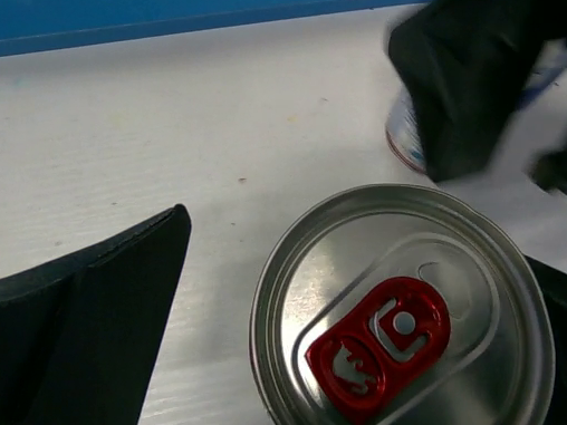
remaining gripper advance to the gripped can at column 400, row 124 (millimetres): 89
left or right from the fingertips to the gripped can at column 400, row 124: right
